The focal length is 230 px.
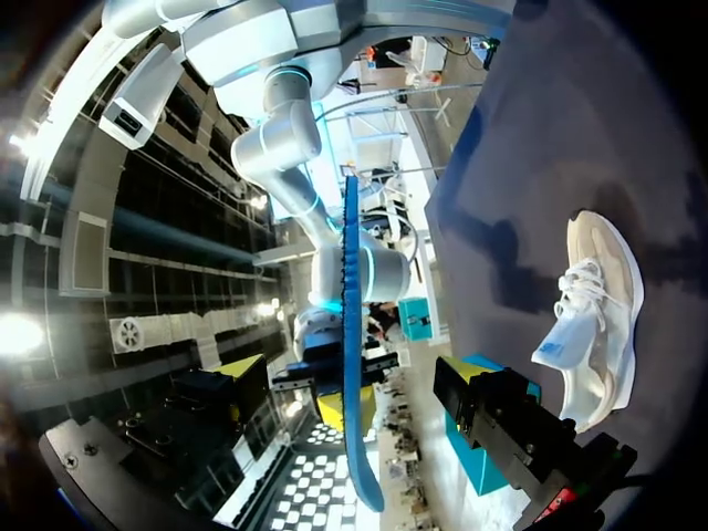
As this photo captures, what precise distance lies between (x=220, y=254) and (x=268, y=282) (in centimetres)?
284.1

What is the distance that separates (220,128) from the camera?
5239 mm

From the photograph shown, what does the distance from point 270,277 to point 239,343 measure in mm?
2825

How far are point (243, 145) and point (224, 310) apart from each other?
688.8cm

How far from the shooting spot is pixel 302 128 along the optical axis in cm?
37.8

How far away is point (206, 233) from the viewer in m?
5.36

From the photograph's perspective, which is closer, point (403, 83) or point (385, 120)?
point (403, 83)

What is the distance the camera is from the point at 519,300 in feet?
1.39

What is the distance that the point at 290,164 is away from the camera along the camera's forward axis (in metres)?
0.42

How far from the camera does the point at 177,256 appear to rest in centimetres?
463.3

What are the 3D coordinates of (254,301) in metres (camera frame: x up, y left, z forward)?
(-1.053, 3.348, 7.581)

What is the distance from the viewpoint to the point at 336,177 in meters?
1.97

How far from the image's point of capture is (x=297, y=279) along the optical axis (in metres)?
8.43

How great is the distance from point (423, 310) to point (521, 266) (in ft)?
3.90

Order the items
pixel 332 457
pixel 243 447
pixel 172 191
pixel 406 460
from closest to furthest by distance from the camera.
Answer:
pixel 172 191 → pixel 243 447 → pixel 406 460 → pixel 332 457

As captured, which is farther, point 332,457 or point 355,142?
point 332,457

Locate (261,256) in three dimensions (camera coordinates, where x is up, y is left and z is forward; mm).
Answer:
(493, 2973, 7324)

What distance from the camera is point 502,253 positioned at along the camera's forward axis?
470mm

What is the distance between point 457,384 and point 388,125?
3.64 m

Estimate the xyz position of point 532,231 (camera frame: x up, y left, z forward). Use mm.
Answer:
(74, -343, 342)

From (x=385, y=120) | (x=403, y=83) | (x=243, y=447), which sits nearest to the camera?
(x=403, y=83)

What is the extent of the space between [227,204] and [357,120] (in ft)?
16.82

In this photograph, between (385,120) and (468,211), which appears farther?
(385,120)
